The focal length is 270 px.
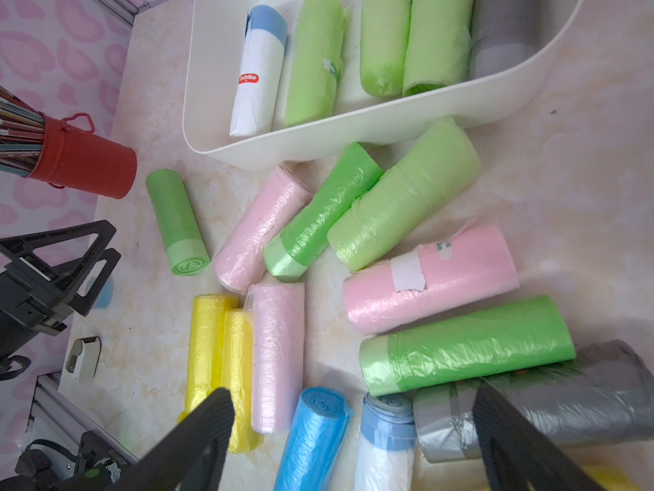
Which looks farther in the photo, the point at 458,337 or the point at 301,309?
the point at 301,309

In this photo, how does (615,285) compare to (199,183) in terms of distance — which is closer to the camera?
(615,285)

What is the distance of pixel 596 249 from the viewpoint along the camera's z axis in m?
0.188

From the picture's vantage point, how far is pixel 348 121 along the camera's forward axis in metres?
0.222

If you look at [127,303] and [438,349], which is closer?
[438,349]

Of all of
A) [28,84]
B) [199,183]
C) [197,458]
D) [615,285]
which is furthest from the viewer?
[28,84]

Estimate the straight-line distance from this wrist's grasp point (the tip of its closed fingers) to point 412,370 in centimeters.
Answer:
13.1

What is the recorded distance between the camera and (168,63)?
1.671 ft

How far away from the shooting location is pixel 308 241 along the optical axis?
272mm

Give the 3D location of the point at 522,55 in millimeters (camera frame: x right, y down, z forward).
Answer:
(143, -129, 190)

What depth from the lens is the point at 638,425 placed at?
0.460 feet

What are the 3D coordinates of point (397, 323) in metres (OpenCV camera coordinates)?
(0.059, 0.059, 0.220)

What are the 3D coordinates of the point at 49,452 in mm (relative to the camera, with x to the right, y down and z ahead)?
(-476, 333, 512)

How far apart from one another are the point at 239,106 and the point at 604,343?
0.386 m

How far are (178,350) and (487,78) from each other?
45.4 cm

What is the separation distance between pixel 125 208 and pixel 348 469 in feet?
1.729

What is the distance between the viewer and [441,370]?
197 mm

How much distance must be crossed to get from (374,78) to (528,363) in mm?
248

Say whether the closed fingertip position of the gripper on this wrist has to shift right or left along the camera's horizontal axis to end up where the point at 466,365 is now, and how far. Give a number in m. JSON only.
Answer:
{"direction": "right", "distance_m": 0.092}

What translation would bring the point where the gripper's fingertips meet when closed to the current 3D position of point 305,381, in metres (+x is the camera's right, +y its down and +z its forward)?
(-0.029, 0.084, 0.201)

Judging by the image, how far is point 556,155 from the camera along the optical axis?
8.13 inches

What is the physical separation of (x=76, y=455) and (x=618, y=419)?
719 mm

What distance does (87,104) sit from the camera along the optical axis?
0.611m

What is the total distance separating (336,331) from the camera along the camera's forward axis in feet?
0.934

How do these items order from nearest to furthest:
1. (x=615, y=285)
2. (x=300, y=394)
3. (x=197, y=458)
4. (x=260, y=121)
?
(x=197, y=458) < (x=615, y=285) < (x=300, y=394) < (x=260, y=121)

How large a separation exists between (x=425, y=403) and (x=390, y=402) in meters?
0.032

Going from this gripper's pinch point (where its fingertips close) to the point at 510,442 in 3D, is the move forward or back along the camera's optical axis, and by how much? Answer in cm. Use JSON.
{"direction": "back", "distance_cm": 2.5}
